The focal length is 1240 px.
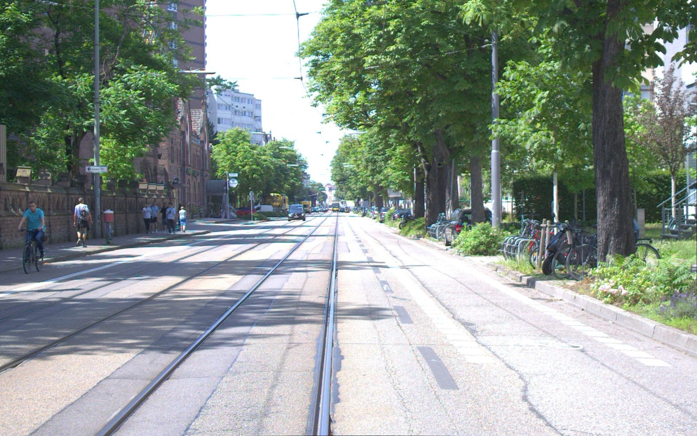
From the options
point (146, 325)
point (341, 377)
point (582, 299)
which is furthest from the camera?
point (582, 299)

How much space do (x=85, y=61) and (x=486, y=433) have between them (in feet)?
189

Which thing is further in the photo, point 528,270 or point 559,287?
point 528,270

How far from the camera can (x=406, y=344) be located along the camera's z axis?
45.9 ft

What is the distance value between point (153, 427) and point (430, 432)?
6.36 ft

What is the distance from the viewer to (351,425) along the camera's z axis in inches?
342

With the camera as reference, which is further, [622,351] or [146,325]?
[146,325]

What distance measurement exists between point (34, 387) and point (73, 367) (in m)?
1.31

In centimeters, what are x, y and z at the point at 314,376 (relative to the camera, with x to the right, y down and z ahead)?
(-28, 146, 1127)

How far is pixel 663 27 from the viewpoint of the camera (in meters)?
22.9

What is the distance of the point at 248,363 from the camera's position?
12248 mm

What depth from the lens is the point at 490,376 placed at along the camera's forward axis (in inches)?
452

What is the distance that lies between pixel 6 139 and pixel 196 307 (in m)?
30.3

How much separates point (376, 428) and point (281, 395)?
1679 millimetres

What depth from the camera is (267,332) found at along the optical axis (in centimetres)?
1531

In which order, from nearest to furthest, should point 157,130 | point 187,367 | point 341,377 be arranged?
point 341,377, point 187,367, point 157,130

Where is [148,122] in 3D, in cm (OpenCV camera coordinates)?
(-1006, -460, 6340)

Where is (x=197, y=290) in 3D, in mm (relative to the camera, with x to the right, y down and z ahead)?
(-2725, 1401, 22761)

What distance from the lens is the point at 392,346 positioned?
45.2ft

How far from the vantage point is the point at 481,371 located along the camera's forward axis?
1177 centimetres

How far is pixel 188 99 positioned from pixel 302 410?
201 feet

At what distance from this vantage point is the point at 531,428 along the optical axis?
8.75 metres
